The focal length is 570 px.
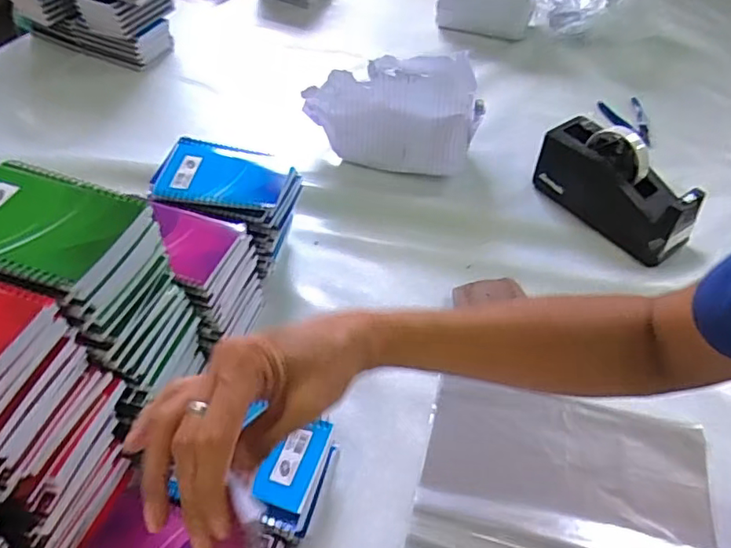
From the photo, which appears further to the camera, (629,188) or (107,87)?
(107,87)

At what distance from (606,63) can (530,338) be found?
865 mm

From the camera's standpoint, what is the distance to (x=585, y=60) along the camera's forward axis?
104.0cm

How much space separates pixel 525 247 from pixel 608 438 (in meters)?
0.251

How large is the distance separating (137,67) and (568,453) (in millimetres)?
921

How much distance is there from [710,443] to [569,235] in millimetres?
284

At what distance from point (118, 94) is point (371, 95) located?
483 mm

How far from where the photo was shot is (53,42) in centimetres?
104.6

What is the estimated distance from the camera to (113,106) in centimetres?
93.4

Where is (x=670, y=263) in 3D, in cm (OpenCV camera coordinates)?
(38.7, -1.6, 71.5)

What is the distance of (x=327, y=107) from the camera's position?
77.8cm

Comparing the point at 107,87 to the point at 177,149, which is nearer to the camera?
the point at 177,149

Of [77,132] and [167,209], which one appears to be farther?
[77,132]

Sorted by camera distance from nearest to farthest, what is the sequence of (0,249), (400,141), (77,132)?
(0,249)
(400,141)
(77,132)

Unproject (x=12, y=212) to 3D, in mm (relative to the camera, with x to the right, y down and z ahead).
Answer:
(-249, -45, 400)

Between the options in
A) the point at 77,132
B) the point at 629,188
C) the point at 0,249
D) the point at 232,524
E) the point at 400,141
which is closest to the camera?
the point at 232,524

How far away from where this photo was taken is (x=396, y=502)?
0.521m

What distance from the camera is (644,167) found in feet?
2.311

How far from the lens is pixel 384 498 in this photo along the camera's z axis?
0.524 metres

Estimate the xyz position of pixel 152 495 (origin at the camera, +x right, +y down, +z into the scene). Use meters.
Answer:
(-0.102, 0.105, 0.284)

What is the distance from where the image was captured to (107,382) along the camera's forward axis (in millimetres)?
439

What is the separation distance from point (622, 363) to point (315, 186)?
510 millimetres

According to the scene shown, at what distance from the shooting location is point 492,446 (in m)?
0.552
